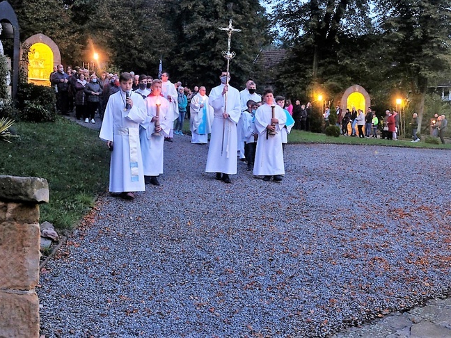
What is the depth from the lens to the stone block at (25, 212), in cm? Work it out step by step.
Edge pixels: (7, 212), (39, 214)
Physical size parallel to the image plane ≈ 18.8 cm
Size in the image = √((39 - 7)² + (214 - 212)²) = 32 px
Focal length ≈ 510 px
Distance = focal length · physical size / size in the image = 510 · 18.8 / 32 = 299.6 cm
